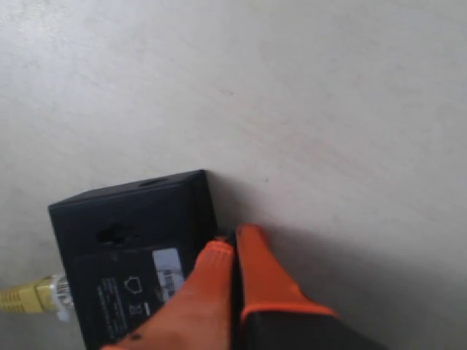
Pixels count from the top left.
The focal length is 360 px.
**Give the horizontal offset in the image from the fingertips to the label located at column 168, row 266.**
Estimate: 0.8 in to the left.

